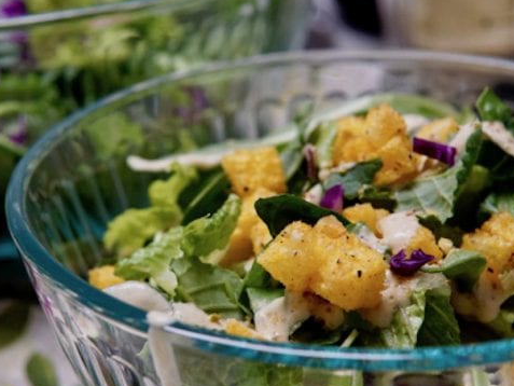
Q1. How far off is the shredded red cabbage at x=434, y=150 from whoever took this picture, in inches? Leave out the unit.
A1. 17.4

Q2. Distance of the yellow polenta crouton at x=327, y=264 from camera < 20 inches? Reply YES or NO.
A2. YES

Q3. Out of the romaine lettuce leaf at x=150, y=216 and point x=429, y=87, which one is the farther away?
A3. point x=429, y=87

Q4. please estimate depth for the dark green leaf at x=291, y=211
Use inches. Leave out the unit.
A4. 16.4

